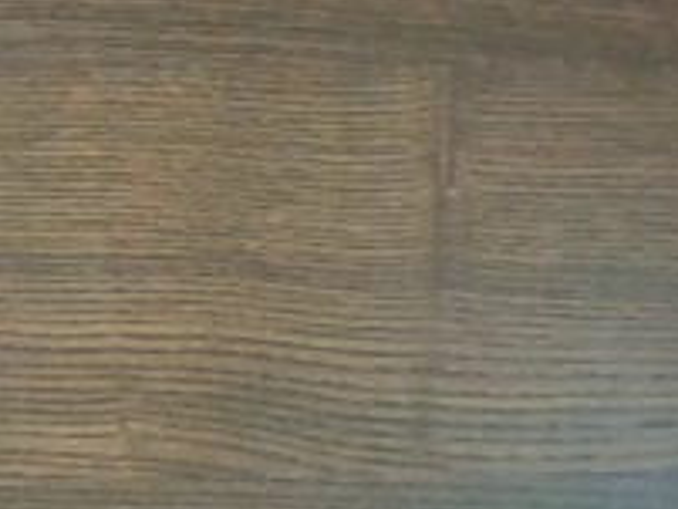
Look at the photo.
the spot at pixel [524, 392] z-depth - 0.283 m
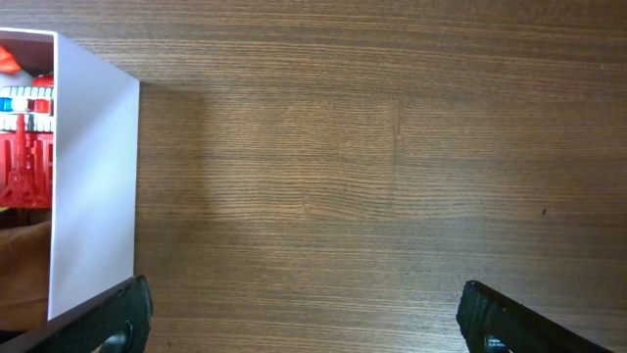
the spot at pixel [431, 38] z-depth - 0.273 m
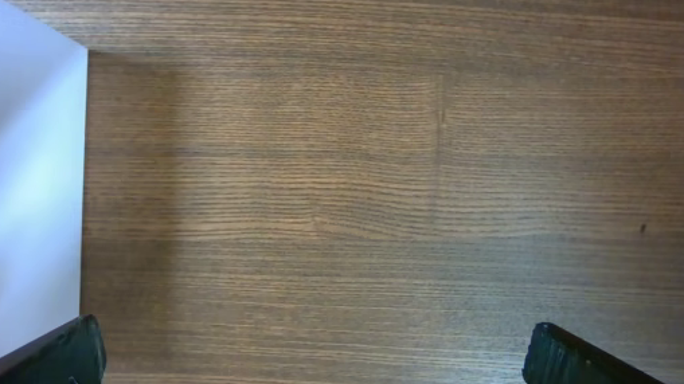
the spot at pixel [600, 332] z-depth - 0.287 m
